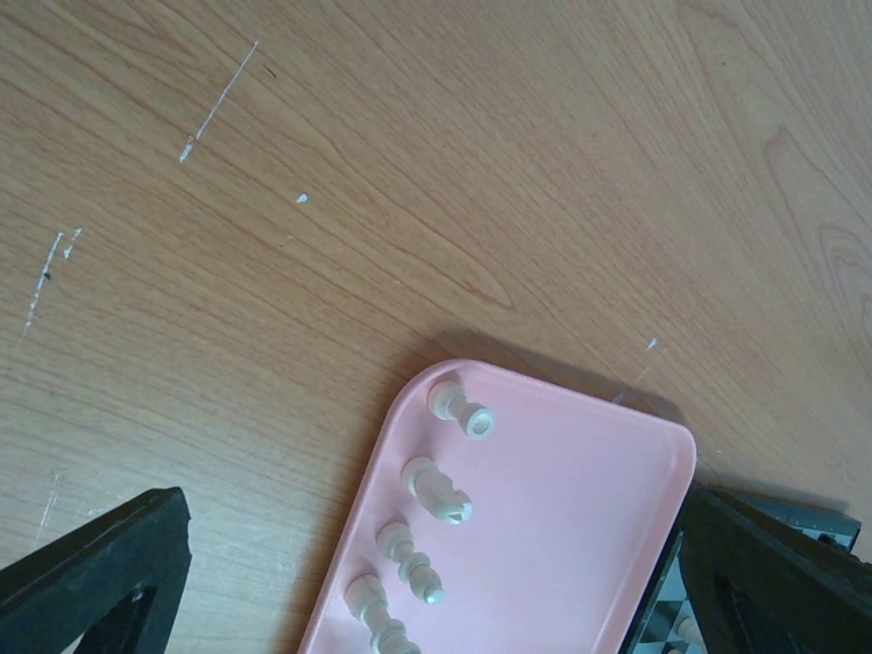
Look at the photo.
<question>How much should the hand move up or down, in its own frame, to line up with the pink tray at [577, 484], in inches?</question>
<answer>5.2 down</answer>
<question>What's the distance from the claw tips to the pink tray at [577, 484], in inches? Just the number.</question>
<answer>8.8</answer>
